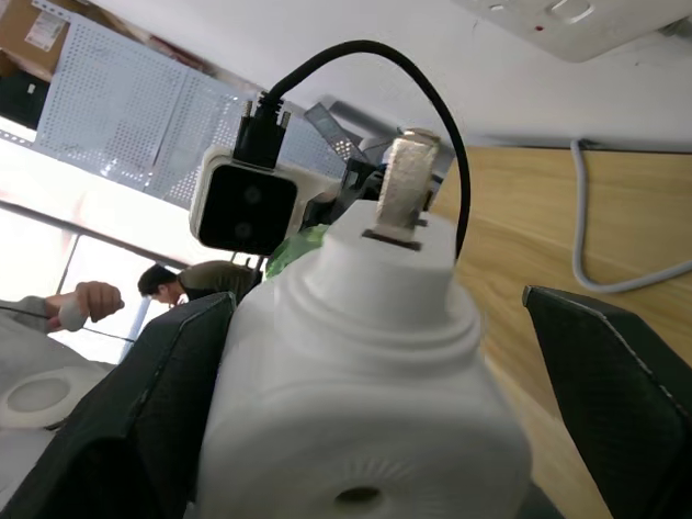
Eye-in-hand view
Input: So how far away from us is the spot at pixel 623,179 in this picture? Use a full sentence.
Output: The scene depth at the spot at pixel 623,179 is 378 mm.
Input: Estimate how far the spot at pixel 361,335 lies from the spot at pixel 623,179 in the physical scene. Use a full sentence.
Output: The distance separating the spot at pixel 623,179 and the spot at pixel 361,335 is roughly 404 mm.
Input: What depth would a depth sensor at the camera report for the spot at pixel 260,458? Use a full sentence.
Output: The spot at pixel 260,458 appears at a camera distance of 65 mm.
Input: How distant is the spot at pixel 260,458 from the spot at pixel 247,384? Use a full sentence.
Output: The spot at pixel 260,458 lies at a distance from the spot at pixel 247,384 of about 11 mm.
Input: distance camera the spot at pixel 247,384
Use a full sentence.
Output: By my estimate, the spot at pixel 247,384 is 70 mm from the camera.
Input: In this picture, how far from the camera is the spot at pixel 347,457? Use a full sentence.
Output: The distance between the lens and the spot at pixel 347,457 is 66 mm.
Input: Where along the depth axis is the spot at pixel 321,420, counting from the camera? Use a full sentence.
Output: The range from the camera to the spot at pixel 321,420 is 63 mm.
